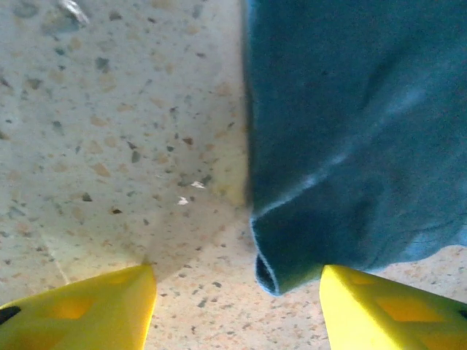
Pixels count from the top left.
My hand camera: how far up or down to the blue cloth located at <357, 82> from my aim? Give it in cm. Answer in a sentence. In the wrist camera image, the vertical offset of the blue cloth located at <357, 82> from the gripper's pointing line is 6.0 cm up.
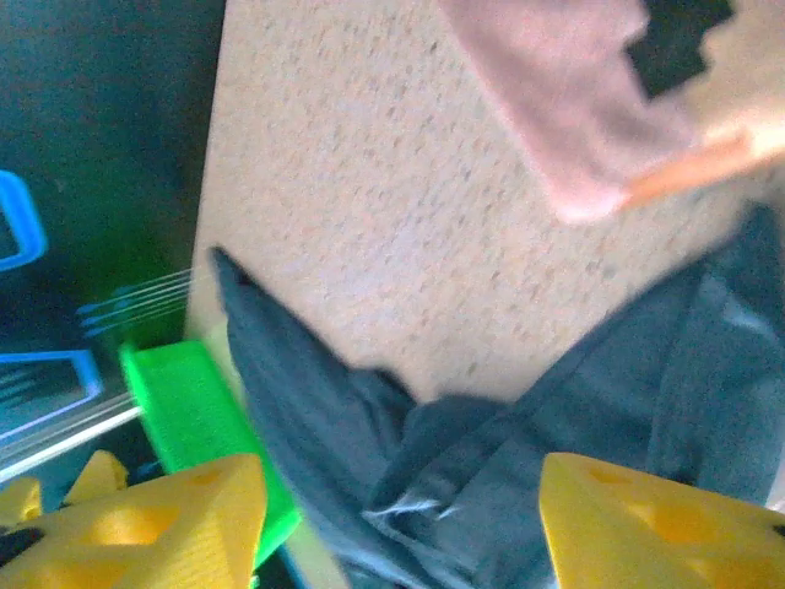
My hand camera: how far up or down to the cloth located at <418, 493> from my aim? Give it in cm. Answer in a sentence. In the wrist camera image, the vertical offset of the cloth located at <418, 493> from the gripper's pointing line is 12.6 cm down.
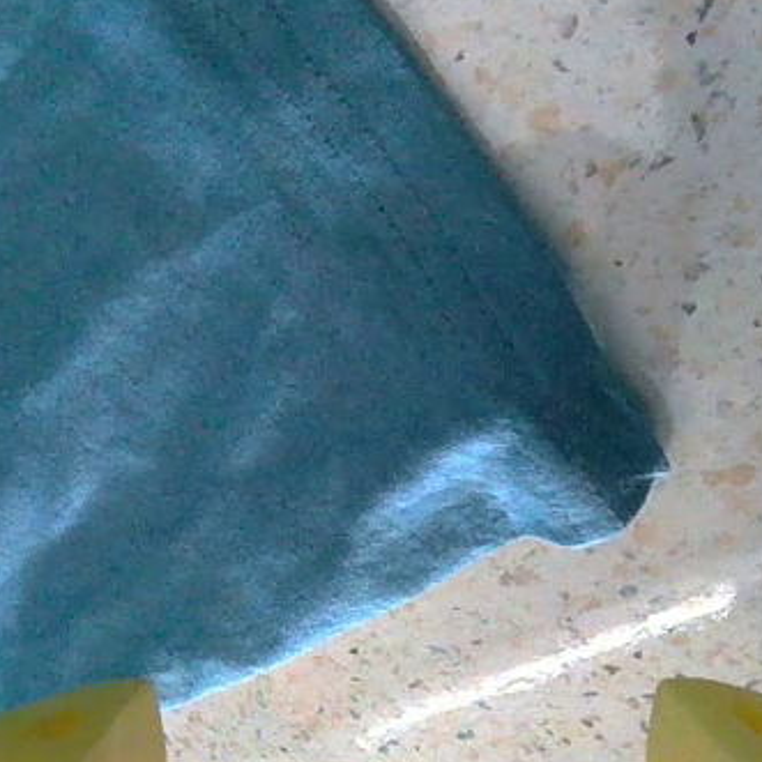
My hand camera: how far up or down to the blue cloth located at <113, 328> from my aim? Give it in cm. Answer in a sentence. In the wrist camera image, the vertical offset of the blue cloth located at <113, 328> from the gripper's pointing line is 0.9 cm up.
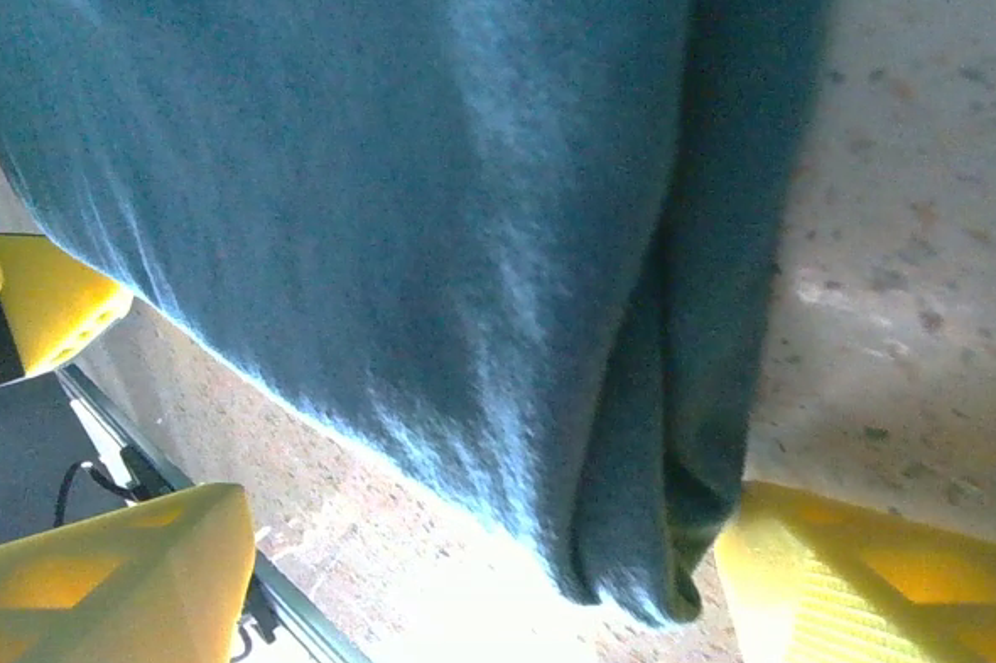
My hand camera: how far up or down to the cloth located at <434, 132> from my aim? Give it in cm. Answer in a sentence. In the wrist camera image, the vertical offset of the cloth located at <434, 132> from the gripper's pointing line is 5.2 cm up.
